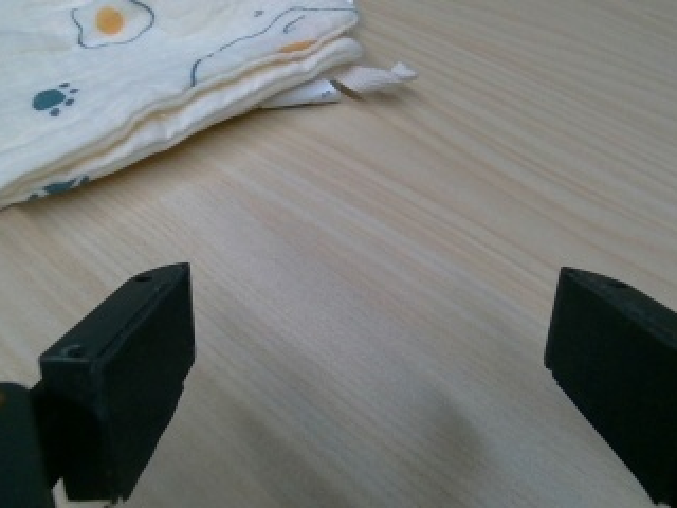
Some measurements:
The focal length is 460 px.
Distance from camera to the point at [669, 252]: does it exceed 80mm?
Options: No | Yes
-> Yes
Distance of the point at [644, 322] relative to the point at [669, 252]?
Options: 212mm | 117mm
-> 117mm
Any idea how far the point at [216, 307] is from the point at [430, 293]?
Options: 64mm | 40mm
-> 64mm
